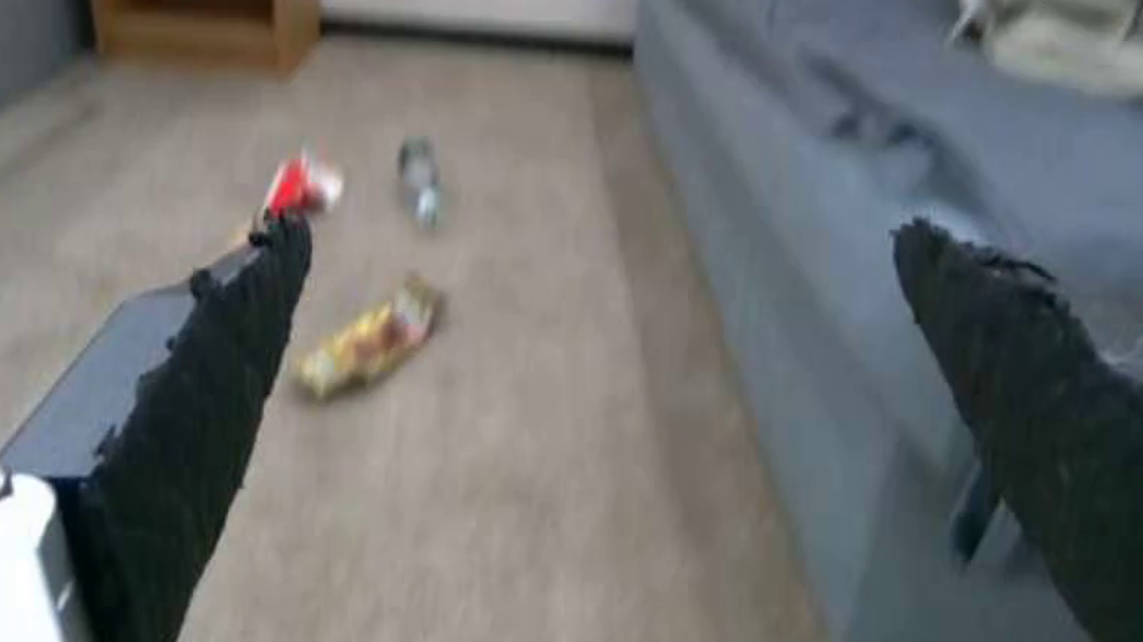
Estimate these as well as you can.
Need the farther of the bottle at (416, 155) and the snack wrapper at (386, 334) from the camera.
the bottle
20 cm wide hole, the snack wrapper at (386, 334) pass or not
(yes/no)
yes
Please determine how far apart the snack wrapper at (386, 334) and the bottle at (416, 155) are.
14.2 in
